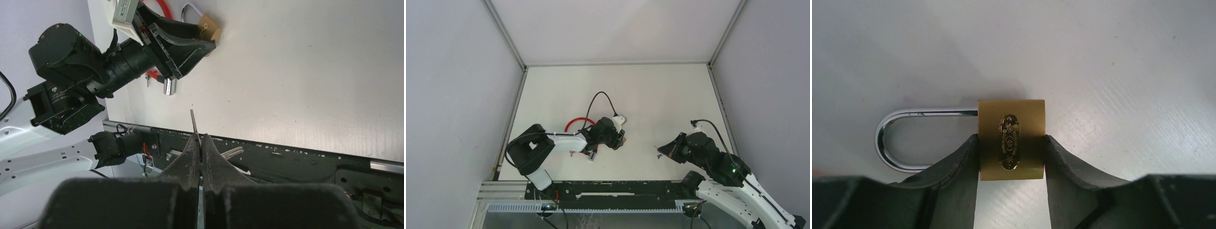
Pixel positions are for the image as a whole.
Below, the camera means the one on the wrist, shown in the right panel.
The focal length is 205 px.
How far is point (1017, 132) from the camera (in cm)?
13.5
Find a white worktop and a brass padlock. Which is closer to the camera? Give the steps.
White worktop: at (1121, 57), depth ≈ 17.1 cm
Brass padlock: at (1026, 119), depth ≈ 13.5 cm
Compare the depths: 13.5 < 17.1
Answer: brass padlock
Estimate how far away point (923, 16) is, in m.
0.141
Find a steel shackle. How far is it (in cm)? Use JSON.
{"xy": [879, 138], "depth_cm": 13.9}
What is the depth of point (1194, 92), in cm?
18.7
